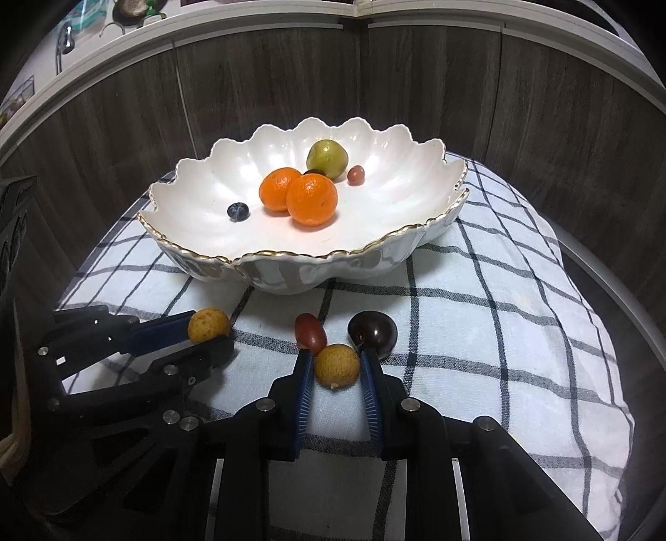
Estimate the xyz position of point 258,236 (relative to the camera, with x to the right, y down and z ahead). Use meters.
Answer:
(-0.069, -0.044, 0.216)

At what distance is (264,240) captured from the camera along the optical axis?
212 mm

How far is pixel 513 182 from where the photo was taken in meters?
0.360

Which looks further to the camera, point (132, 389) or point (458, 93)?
point (458, 93)

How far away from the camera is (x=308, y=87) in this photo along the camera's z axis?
1.558ft

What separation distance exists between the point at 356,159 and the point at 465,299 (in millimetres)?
215

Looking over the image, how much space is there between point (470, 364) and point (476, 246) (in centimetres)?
11.8

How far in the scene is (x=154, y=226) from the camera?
0.146 metres

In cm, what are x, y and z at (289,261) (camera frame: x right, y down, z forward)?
(-2.0, -1.0, 10.7)

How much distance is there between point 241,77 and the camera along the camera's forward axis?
377 millimetres

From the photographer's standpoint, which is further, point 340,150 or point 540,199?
point 540,199

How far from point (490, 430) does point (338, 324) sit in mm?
114

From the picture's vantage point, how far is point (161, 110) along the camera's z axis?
1.065 feet

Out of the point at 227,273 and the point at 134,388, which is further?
the point at 227,273

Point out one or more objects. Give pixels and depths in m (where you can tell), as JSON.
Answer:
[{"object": "cloth", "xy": [499, 332], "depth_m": 0.145}, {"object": "white ledge", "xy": [249, 13]}, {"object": "dark cherry", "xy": [372, 332], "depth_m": 0.132}, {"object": "red oval fruit", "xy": [311, 332], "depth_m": 0.142}]

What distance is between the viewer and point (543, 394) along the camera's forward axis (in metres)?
0.110

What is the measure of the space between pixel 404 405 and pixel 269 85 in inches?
24.53

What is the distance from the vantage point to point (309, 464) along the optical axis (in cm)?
10.4
